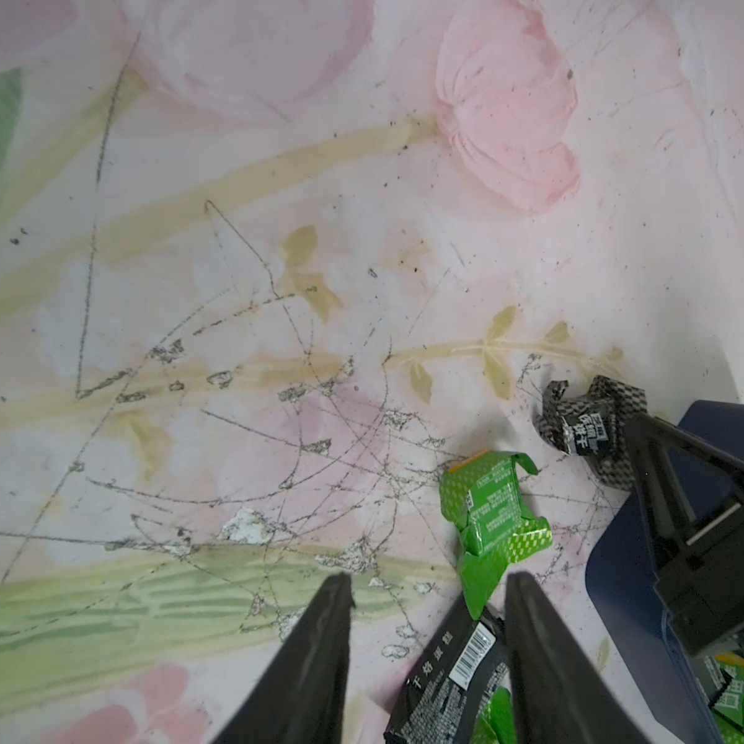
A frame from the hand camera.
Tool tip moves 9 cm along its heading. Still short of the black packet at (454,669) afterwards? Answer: no
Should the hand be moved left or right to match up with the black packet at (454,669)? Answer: right
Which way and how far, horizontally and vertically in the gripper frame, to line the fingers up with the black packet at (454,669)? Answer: right 1.3 cm, down 12.8 cm
